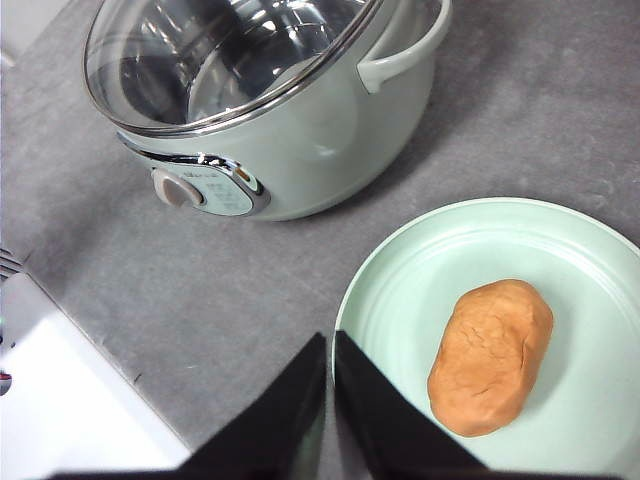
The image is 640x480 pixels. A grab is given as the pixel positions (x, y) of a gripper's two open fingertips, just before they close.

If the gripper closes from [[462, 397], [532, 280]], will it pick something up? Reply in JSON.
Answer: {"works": false, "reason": "finger_hits_object"}

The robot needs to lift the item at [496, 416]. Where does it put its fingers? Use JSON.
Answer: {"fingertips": [[431, 331], [558, 385]]}

